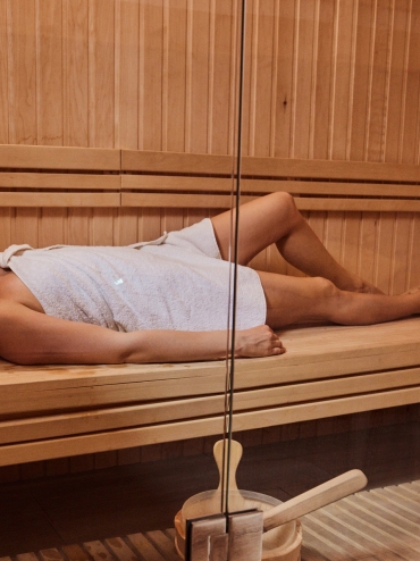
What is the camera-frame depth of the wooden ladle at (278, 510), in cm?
115.2
